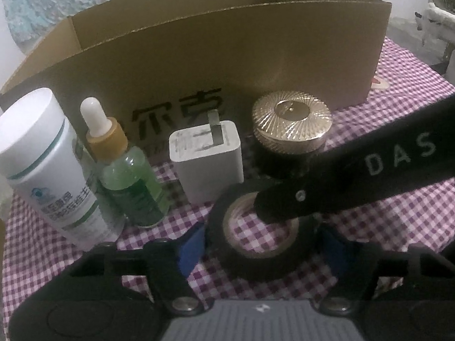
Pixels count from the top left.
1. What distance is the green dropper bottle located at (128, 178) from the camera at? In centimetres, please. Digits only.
13.4
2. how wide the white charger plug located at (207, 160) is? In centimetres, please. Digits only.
4.4
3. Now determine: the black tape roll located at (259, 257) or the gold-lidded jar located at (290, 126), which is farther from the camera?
gold-lidded jar
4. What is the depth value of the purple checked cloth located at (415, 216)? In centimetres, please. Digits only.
17.3
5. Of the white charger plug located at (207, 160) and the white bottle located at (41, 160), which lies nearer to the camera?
white bottle
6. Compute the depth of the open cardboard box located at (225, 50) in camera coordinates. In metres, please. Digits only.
0.160
